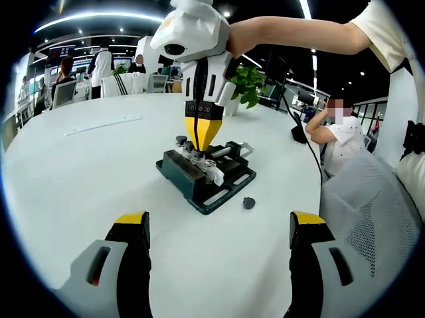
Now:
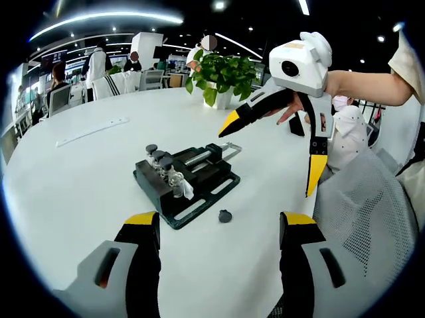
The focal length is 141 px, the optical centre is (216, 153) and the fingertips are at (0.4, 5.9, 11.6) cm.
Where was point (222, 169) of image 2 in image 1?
[241, 164]
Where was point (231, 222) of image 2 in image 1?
[253, 209]
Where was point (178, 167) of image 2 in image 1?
[208, 157]
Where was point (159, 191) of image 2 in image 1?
[193, 175]
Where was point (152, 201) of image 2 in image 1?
[179, 188]
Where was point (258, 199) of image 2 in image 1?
[274, 191]
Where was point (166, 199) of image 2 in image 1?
[198, 184]
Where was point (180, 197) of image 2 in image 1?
[210, 184]
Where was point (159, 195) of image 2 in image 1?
[194, 178]
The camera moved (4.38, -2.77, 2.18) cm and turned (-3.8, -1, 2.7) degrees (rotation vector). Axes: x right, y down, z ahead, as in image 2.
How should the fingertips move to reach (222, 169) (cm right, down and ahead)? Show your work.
Match in image 1: (241, 164)
Lens distortion: small
Corrected for the turn = (241, 164) rotated by (3.8, 1, -2.7) degrees = (244, 153)
Parallax in x = 244 - 222 = 22 px
Pixels from centre = 244 - 216 = 28 px
Depth = (focal length * move right - pixels from centre * move ahead) / parallax = (141 * 4.38 - 28 * 2.18) / 22 = (617.58 - 61.04) / 22 = 556.54 / 22 = 25.3 cm
Right of the camera ~ 0.9 cm
Down from the camera ~ 3.0 cm
Offset = (right, down, depth) - fingertips = (0.9, 3.0, 25.3) - (0.4, 5.9, 11.6) = (0.5, -2.9, 13.7) cm
Between the fingers? no
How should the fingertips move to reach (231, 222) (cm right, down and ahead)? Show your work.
Match in image 1: (253, 209)
Lens distortion: too large to triangulate
Estimated depth ~ 18.1 cm
Right of the camera ~ 2.0 cm
Down from the camera ~ 9.7 cm
Offset = (right, down, depth) - fingertips = (2.0, 9.7, 18.1) - (0.4, 5.9, 11.6) = (1.6, 3.8, 6.5) cm
Between the fingers? no
